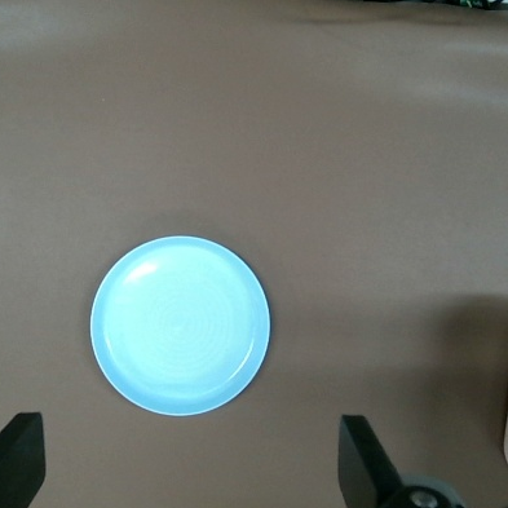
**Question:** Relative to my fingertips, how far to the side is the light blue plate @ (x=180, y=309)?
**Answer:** 1.4 in to the left.

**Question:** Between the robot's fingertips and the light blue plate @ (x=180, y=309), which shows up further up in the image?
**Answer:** The light blue plate @ (x=180, y=309).

